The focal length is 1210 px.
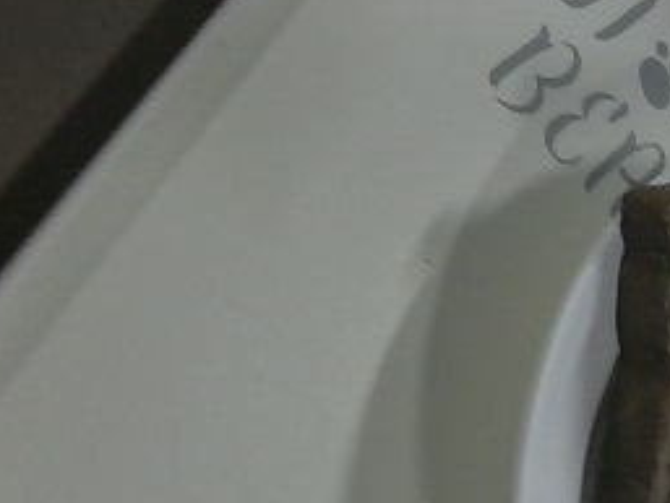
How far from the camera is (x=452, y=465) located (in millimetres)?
282

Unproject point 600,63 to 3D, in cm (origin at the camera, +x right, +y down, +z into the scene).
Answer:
(7.1, -5.0, 31.6)

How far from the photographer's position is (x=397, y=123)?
0.917 ft

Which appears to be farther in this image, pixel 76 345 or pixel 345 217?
pixel 345 217

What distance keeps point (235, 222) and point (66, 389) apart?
0.157 feet

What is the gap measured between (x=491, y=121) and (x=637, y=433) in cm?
8.3

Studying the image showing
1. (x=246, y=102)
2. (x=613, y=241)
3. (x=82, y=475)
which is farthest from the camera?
(x=613, y=241)

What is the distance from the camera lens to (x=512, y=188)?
11.70 inches

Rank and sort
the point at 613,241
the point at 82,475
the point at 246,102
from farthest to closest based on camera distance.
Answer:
the point at 613,241
the point at 246,102
the point at 82,475

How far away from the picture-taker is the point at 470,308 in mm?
288

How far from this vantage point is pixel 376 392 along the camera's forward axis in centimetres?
27.2

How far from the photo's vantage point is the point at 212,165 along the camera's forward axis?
254 mm

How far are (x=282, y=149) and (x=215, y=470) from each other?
0.07m

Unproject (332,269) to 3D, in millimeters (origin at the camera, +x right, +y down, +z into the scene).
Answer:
(0, 4, 268)

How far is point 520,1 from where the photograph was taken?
0.30 m

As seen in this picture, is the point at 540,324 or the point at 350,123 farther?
the point at 540,324

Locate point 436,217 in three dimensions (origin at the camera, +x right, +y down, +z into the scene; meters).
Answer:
(0.024, -0.008, 0.284)

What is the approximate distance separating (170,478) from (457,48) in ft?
0.40

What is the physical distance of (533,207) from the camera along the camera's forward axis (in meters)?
0.30

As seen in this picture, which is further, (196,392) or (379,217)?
(379,217)

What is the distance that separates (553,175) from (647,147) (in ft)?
0.12

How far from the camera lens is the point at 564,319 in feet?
0.91

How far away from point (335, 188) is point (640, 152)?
9.9cm
